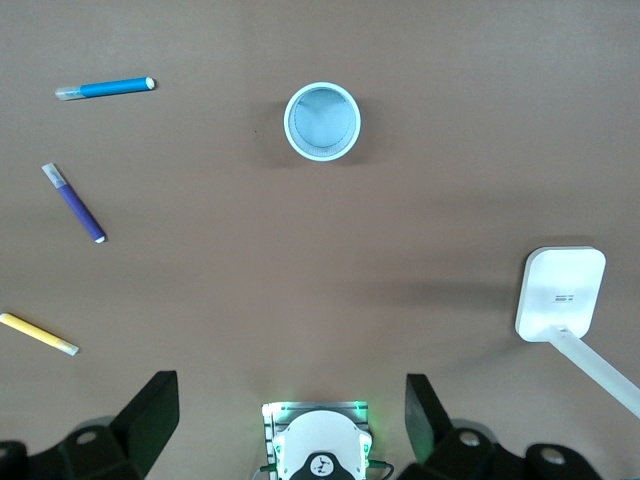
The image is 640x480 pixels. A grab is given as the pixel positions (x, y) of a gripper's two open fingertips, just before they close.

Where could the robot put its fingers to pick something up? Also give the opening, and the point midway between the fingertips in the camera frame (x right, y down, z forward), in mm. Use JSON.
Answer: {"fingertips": [[344, 123], [366, 124]], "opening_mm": 28, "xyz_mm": [42, -148, 485]}

